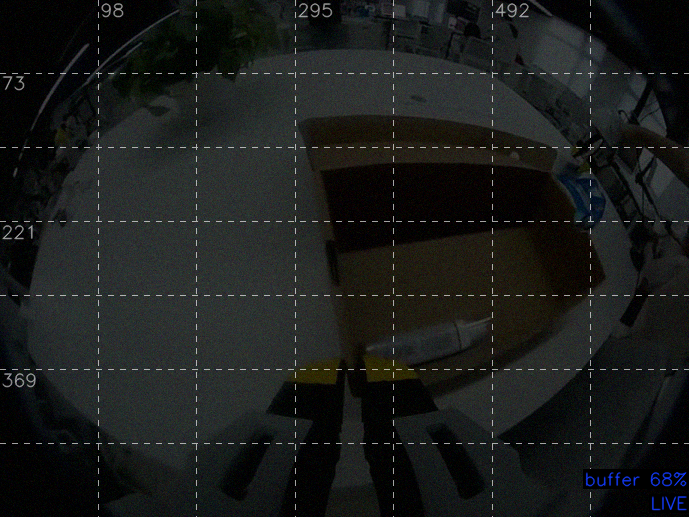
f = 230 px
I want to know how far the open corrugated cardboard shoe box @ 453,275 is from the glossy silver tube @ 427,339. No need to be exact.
9 cm

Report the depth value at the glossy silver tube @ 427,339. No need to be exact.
16 cm

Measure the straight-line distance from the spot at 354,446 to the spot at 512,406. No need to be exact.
17 cm

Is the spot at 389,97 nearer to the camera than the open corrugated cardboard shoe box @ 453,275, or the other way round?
the open corrugated cardboard shoe box @ 453,275

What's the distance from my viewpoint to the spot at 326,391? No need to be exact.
8 cm

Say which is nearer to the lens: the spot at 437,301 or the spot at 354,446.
the spot at 354,446

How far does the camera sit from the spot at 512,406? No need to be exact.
16 cm

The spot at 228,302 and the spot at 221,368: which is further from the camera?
the spot at 228,302

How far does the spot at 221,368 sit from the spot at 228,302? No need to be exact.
7 cm

